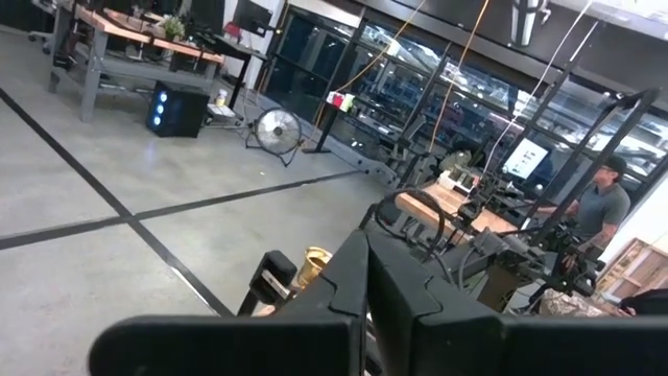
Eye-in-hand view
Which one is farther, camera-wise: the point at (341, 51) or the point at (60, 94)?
the point at (341, 51)
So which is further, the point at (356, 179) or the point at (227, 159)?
the point at (356, 179)
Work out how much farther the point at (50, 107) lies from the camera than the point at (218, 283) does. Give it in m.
1.05 metres
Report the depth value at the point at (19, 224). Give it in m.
1.81 metres
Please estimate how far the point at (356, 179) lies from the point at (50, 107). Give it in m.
3.68 metres
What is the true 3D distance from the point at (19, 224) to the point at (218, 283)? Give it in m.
1.10 metres
